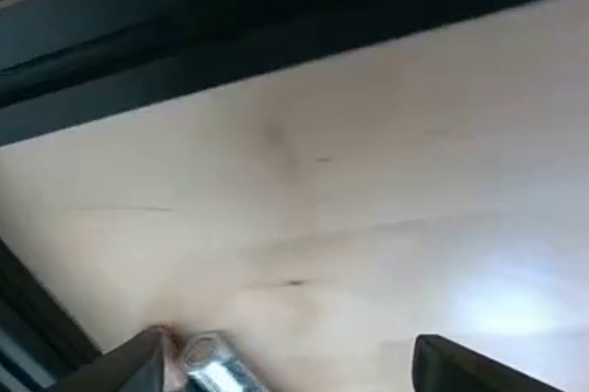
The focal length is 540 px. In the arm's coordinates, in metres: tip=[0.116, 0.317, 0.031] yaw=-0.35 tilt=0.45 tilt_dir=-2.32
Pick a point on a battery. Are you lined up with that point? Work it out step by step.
Battery: at (216, 369)
Going straight down, the gripper lands at: (307, 256)
Offset right in the image ≈ -0.023 m
Offset up in the image ≈ -0.039 m
Image right, in the arm's axes = (cos(yaw), sin(yaw)) = (cos(-0.35), sin(-0.35)) = (0.939, -0.343)
Image up, in the arm's axes = (-sin(yaw), cos(yaw)) = (0.343, 0.939)
Move = offset right × image right + offset up × image up = -0.023 × (0.939, -0.343) + (-0.039) × (0.343, 0.939) = (-0.035, -0.029) m
Goal = tip + move = (0.116, 0.317) + (-0.035, -0.029) = (0.081, 0.288) m
Distance to move = √((-0.035)² + (-0.029)²) = 0.045 m
Lined up (within 0.02 m)? 0.045 ≥ 0.02, so no
